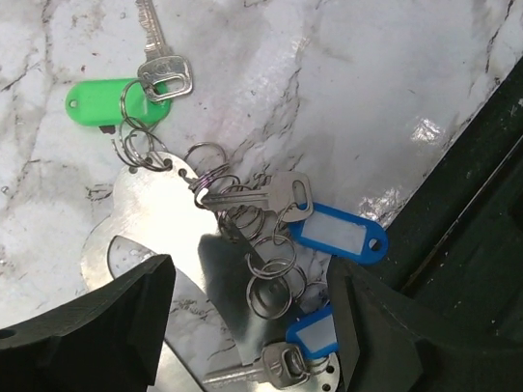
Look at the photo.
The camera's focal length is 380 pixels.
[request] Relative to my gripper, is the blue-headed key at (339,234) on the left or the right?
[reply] right
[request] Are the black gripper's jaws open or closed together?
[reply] The gripper's jaws are open, with a gap between them.
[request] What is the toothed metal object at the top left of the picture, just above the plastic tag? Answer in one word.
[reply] Key
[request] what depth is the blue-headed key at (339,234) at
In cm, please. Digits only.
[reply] 18.3
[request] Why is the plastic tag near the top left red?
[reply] It's actually green, not red.
